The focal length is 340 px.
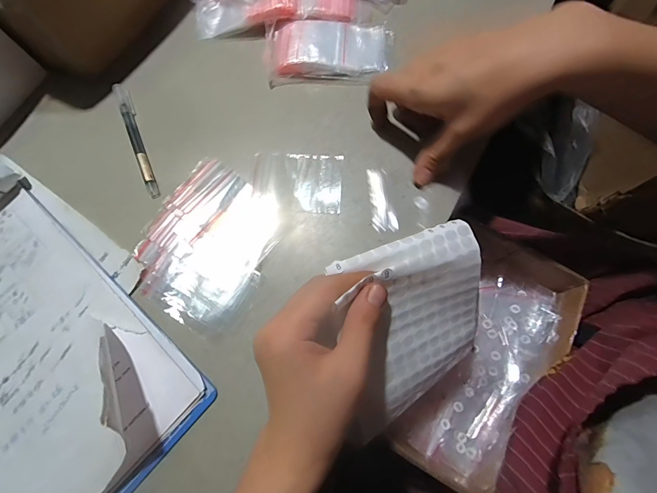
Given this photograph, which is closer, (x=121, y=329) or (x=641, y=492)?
(x=641, y=492)

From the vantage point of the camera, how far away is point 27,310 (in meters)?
0.303

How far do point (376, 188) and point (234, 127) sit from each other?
16.4 centimetres

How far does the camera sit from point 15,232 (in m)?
0.318

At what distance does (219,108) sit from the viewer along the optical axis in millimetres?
363

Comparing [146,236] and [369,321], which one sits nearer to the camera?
[369,321]

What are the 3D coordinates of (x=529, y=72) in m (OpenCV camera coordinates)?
(0.129, -0.112, 0.219)

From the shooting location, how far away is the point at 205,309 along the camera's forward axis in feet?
0.956

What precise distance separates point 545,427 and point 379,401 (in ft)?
0.458

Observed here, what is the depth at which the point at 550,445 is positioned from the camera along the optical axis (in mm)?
271

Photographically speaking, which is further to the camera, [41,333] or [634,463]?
[41,333]

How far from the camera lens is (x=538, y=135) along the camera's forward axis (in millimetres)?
694

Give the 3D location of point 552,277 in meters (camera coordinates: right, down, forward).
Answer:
(0.255, 0.036, 0.388)

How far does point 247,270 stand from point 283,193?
7.9 centimetres

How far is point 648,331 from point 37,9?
1.914 ft

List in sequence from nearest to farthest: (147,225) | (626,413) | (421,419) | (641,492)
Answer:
(641,492) → (626,413) → (147,225) → (421,419)

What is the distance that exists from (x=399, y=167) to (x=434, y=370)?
0.601ft

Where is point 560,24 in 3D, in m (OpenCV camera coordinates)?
(0.148, -0.141, 0.216)

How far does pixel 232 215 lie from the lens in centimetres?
31.6

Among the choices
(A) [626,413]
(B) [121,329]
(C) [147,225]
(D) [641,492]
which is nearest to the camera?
(D) [641,492]

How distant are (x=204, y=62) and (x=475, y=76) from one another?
0.292 m

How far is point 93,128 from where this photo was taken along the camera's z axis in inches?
14.23

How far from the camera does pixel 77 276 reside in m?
0.307
